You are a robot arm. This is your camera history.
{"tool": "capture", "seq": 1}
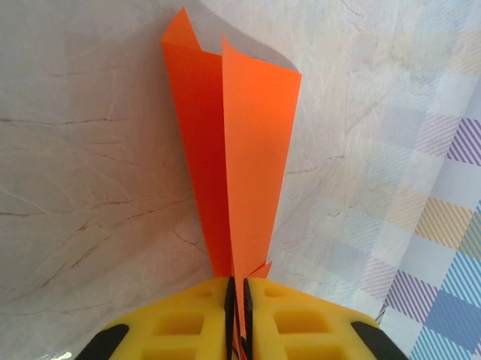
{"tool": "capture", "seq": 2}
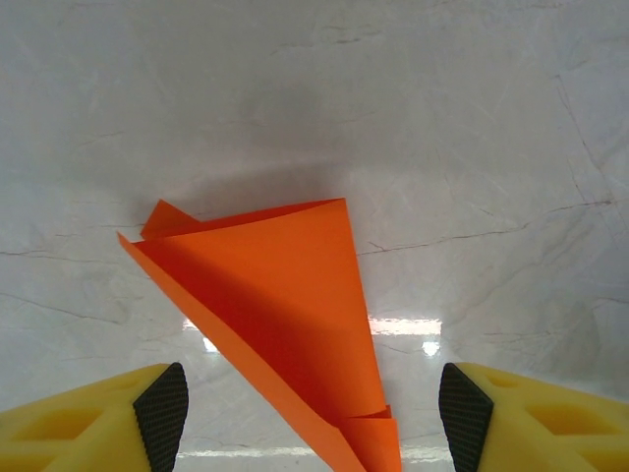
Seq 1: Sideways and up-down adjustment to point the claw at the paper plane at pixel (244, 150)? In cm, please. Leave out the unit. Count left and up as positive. (-0.2, +3.3)
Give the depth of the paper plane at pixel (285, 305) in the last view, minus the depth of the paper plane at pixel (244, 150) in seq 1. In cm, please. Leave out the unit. 3.8
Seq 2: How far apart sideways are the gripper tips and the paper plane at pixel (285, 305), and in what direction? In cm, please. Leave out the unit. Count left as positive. +1.0
